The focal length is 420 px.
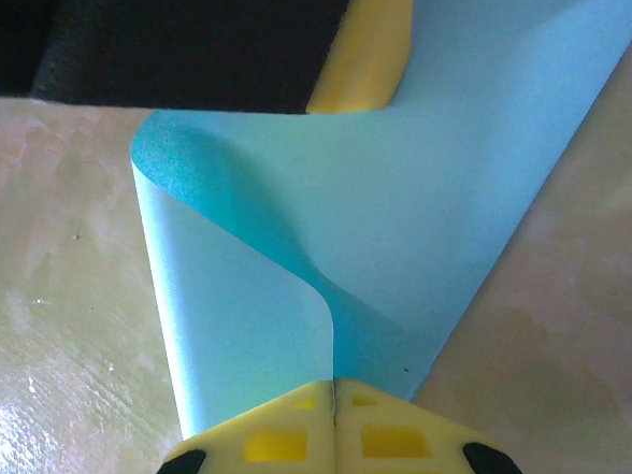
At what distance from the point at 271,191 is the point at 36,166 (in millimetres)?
99

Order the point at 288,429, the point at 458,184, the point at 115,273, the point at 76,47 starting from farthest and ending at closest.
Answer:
the point at 115,273
the point at 458,184
the point at 288,429
the point at 76,47

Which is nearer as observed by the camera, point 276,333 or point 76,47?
point 76,47

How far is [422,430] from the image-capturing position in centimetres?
6.9

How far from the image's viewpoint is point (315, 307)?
0.336 feet

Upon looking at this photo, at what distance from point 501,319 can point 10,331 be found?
0.546 ft

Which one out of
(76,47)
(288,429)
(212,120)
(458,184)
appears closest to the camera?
(76,47)

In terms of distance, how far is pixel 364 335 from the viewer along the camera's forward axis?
9.8cm

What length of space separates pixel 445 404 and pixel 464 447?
32 millimetres

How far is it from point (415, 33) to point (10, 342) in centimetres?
17.0

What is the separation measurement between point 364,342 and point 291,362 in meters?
0.02

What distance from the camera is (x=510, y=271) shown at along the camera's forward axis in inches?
3.47

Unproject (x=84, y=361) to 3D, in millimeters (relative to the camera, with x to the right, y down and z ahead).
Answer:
(-76, 41, 139)

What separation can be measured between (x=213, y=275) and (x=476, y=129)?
74 mm

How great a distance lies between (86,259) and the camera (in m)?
0.14

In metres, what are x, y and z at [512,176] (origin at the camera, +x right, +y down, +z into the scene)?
(0.042, -0.013, 0.088)

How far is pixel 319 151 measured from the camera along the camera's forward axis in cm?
10.3

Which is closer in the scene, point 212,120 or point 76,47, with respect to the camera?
point 76,47

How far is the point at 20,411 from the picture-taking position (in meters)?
0.15

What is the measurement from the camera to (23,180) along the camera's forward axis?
0.502 ft

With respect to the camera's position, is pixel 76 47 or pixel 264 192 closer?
pixel 76 47

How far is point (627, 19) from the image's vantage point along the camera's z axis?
7.9cm

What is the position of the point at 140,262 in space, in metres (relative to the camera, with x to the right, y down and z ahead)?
(-0.054, 0.008, 0.130)
